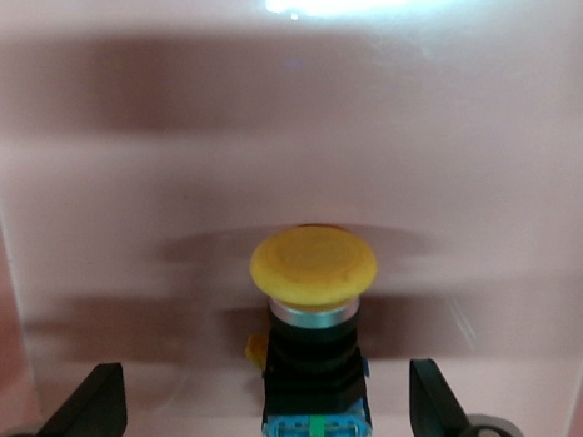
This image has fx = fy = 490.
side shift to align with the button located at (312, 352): 1.4 cm right.
